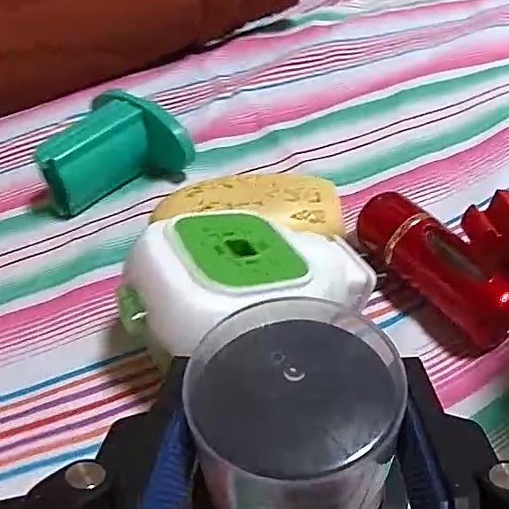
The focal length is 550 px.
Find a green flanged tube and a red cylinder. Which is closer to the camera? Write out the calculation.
Green flanged tube: pixel (113, 149), depth ≈ 23.9 cm
Red cylinder: pixel (439, 269), depth ≈ 18.2 cm
Depths: 18.2 < 23.9
Closer: red cylinder
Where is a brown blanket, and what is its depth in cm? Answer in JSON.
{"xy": [51, 17], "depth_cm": 31.8}
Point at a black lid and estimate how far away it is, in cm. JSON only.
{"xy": [293, 449], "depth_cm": 9.2}
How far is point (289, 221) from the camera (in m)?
0.202
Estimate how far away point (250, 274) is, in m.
0.152
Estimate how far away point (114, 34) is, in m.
0.327
